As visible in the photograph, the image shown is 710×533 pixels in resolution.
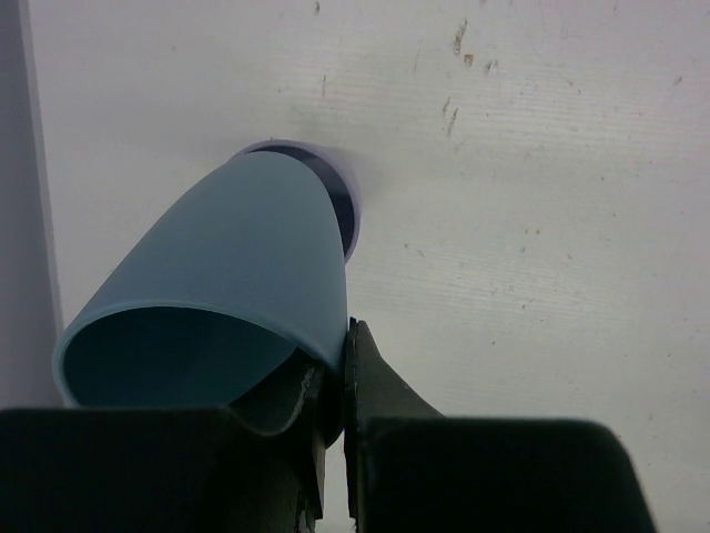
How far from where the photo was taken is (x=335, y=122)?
301 millimetres

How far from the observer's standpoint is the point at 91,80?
30.8 cm

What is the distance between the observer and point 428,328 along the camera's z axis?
34.5 cm

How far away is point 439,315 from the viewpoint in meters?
0.340

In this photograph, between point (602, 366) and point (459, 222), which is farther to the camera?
point (602, 366)

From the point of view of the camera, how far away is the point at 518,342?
0.341 m

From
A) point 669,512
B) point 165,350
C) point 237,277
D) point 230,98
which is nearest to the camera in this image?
point 237,277

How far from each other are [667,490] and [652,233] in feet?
0.772

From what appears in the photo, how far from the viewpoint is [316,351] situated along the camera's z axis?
0.099m

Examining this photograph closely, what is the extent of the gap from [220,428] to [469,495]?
0.79 inches

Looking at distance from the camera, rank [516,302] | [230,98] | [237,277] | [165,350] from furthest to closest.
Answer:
[516,302] → [230,98] → [165,350] → [237,277]

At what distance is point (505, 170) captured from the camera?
0.300m

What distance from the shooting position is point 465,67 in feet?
0.925

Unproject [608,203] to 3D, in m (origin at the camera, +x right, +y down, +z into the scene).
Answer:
(0.173, -0.046, 0.300)

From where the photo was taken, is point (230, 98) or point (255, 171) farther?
point (230, 98)

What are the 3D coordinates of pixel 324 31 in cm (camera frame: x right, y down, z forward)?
(-2.5, -15.7, 28.3)

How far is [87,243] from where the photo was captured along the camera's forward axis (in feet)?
1.151

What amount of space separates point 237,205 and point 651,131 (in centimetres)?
28.8

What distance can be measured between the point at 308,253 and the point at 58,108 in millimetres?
312

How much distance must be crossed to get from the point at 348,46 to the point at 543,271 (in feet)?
0.689

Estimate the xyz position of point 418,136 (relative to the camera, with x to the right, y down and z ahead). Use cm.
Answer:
(3.9, -9.3, 29.9)

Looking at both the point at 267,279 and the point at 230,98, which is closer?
the point at 267,279

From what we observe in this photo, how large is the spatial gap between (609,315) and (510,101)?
177 mm
